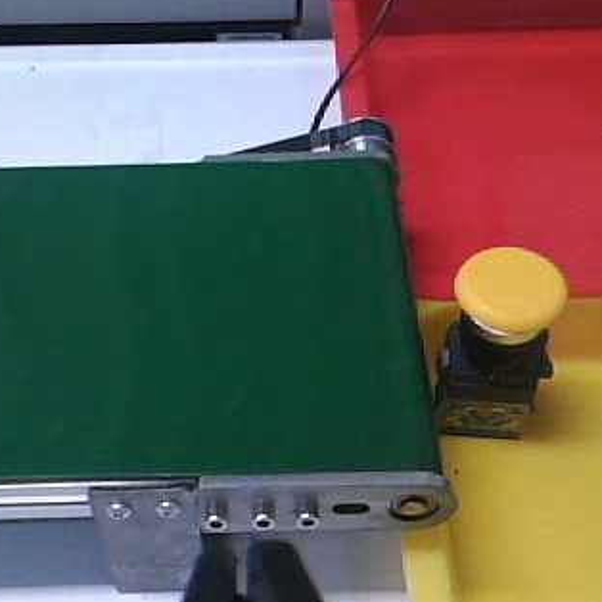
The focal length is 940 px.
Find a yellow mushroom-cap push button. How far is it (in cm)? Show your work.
Position in the image: (509, 288)
Edge pixels: (448, 333), (544, 352)
Span in the image = √((544 - 448)² + (352 - 333)²) = 98 px
Physical span ≈ 3.7 cm
Distance from the camera = focal length · physical span / span in the image = 940 · 3.7 / 98 = 35.5 cm
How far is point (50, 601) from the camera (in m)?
0.344
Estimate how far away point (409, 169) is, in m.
0.485
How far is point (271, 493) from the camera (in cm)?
29.1
